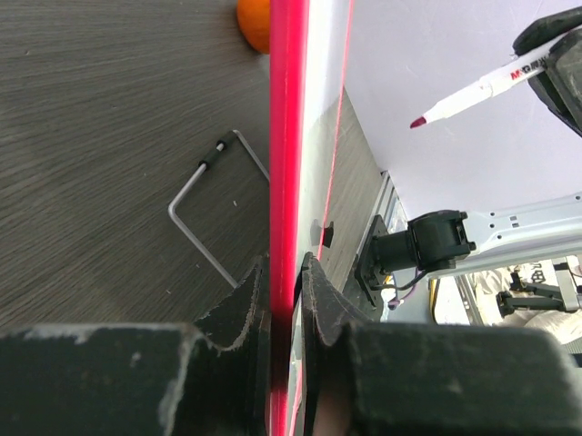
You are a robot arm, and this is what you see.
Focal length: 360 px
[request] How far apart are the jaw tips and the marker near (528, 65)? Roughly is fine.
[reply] 130 millimeters
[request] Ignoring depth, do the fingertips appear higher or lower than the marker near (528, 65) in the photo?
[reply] lower
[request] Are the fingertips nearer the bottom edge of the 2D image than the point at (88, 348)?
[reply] no
